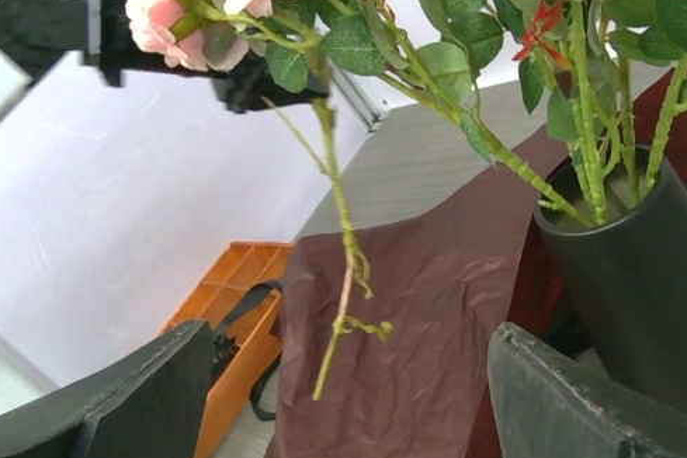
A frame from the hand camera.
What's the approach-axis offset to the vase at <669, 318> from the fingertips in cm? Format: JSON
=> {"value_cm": 10}
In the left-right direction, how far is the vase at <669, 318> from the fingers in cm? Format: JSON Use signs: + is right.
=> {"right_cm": 17}
